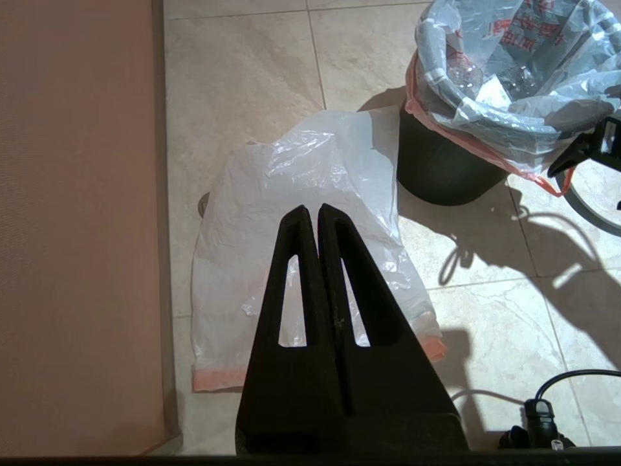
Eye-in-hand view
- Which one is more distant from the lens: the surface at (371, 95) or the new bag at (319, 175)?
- The more distant is the surface at (371, 95).
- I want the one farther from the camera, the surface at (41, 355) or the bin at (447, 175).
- It's the bin at (447, 175).
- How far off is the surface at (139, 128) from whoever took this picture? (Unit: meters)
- It's about 0.570 meters away.
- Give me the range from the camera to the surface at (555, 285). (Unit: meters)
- 0.731 meters, roughly.
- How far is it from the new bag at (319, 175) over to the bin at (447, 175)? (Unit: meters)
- It comes to 0.241 meters.
